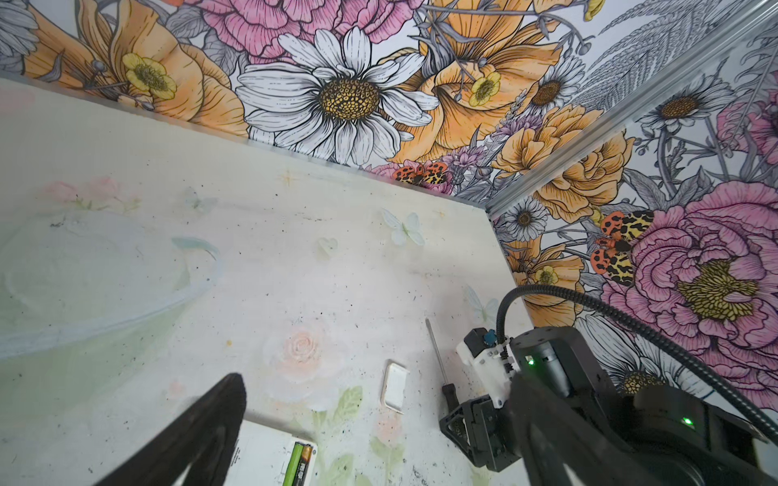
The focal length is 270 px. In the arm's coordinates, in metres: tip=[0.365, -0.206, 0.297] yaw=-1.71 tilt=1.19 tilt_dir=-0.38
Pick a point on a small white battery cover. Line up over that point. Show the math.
Small white battery cover: at (393, 393)
Where the gripper would land: (238, 437)
Error right in the image ≈ 0.193 m
Error up in the image ≈ 0.050 m
Image right, in the arm's axes = (cos(yaw), sin(yaw)) = (cos(-1.71), sin(-1.71)) = (-0.139, -0.990)
Image up, in the arm's axes = (-sin(yaw), cos(yaw)) = (0.990, -0.139)
Move = error right * image right + error up * image up = 0.193 * (-0.139, -0.990) + 0.050 * (0.990, -0.139) = (0.023, -0.198) m
Goal = tip + move = (0.365, -0.206) + (0.023, -0.198) = (0.388, -0.404) m
Distance to move = sqrt(0.023^2 + (-0.198)^2) = 0.199 m
Already lined up (within 0.02 m)? 0.199 >= 0.02, so no
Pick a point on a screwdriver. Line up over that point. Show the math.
Screwdriver: at (449, 392)
Where the gripper would land: (238, 437)
Error right in the image ≈ 0.295 m
Error up in the image ≈ 0.057 m
Image right, in the arm's axes = (cos(yaw), sin(yaw)) = (cos(-1.71), sin(-1.71)) = (-0.139, -0.990)
Image up, in the arm's axes = (-sin(yaw), cos(yaw)) = (0.990, -0.139)
Move = error right * image right + error up * image up = 0.295 * (-0.139, -0.990) + 0.057 * (0.990, -0.139) = (0.015, -0.300) m
Goal = tip + move = (0.365, -0.206) + (0.015, -0.300) = (0.380, -0.506) m
Distance to move = sqrt(0.015^2 + (-0.300)^2) = 0.300 m
Already lined up (within 0.02 m)? 0.300 >= 0.02, so no
